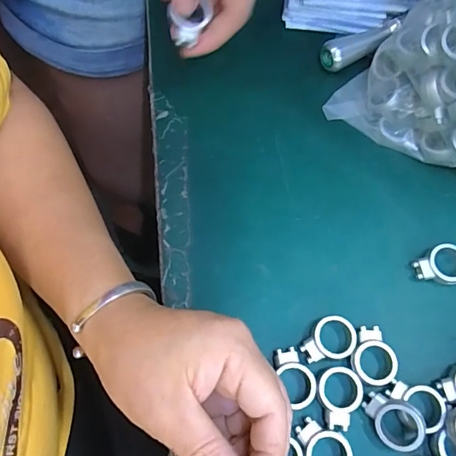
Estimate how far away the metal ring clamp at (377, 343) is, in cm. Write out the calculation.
Opposite edges: (375, 326), (375, 386)
Physical size ≈ 3.7 cm
Size in the image = 386 − 326 = 60 px
Focal length ≈ 430 px
Depth = focal length × physical size ÷ size in the image = 430 × 3.7 ÷ 60 = 26.5 cm
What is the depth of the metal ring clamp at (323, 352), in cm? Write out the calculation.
Opposite edges: (300, 346), (355, 346)
Physical size ≈ 3.4 cm
Size in the image = 355 − 300 = 55 px
Depth = focal length × physical size ÷ size in the image = 430 × 3.4 ÷ 55 = 26.6 cm
